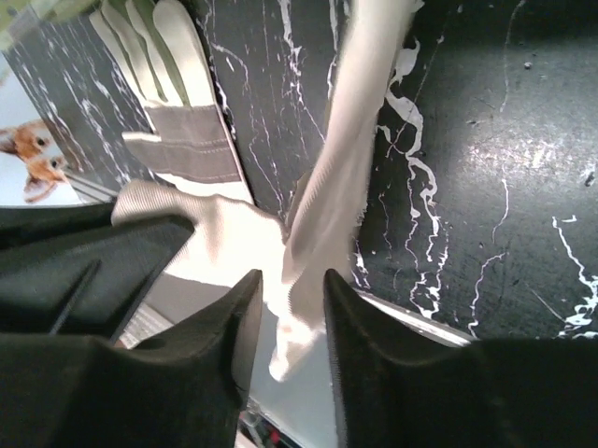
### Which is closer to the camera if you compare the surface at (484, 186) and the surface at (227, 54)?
surface at (484, 186)

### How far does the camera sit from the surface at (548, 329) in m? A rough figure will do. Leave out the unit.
0.23

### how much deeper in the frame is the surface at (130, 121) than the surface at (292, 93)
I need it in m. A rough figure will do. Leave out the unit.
0.18

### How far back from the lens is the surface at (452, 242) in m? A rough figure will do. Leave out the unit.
0.24

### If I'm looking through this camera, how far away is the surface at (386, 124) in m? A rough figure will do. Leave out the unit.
0.22

